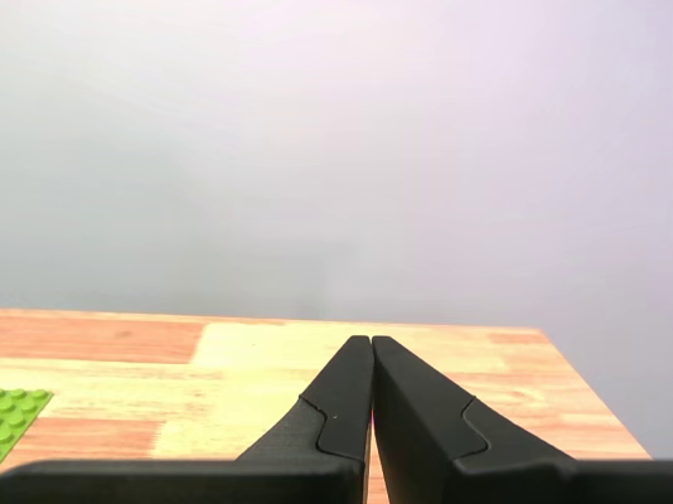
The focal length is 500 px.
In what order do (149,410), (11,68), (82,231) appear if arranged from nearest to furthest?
(149,410) → (11,68) → (82,231)

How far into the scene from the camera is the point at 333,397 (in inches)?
2.90

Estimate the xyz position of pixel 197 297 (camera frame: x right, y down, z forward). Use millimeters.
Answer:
(-306, 102, 1088)

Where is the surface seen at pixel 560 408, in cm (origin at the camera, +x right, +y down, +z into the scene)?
(18.9, 13.3, 41.5)

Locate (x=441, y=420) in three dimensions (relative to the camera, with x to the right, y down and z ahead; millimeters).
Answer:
(14, 23, 67)

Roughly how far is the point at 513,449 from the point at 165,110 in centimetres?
100.2

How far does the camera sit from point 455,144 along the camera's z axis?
39.12 inches

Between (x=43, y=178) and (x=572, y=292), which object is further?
(x=572, y=292)

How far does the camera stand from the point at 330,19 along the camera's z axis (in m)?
0.913

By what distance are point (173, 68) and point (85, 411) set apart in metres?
0.731

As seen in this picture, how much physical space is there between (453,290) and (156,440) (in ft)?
2.773

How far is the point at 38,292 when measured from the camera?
3.489 feet

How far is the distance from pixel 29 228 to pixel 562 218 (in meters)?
1.110

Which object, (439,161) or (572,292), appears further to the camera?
(572,292)

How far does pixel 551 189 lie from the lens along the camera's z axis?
1028mm

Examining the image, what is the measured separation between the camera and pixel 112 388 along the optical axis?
40.3 centimetres

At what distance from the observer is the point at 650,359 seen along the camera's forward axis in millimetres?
1167

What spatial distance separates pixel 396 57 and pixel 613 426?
74.6 cm

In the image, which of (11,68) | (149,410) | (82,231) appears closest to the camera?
(149,410)

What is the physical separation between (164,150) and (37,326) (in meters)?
0.562

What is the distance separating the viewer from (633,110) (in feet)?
3.213

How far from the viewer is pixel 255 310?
110.4 cm

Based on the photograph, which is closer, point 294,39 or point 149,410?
point 149,410
